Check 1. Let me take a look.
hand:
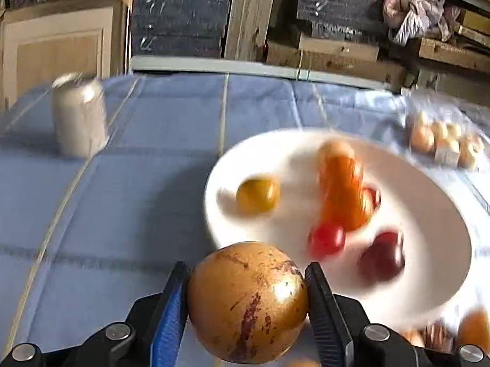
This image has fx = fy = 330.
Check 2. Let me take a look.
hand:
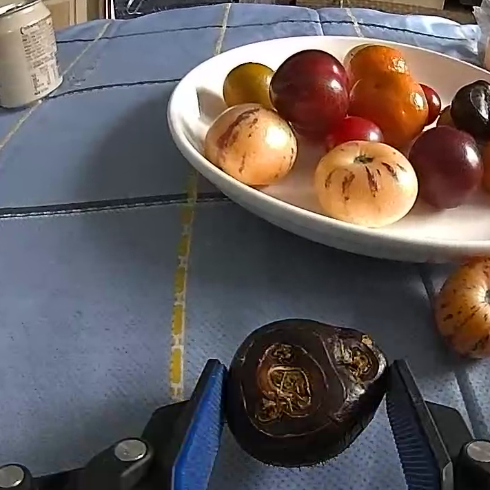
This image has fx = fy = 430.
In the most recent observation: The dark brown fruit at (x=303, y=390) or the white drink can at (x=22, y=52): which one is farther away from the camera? The white drink can
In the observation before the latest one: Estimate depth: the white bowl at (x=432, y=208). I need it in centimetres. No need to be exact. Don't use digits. Thirty-one centimetres
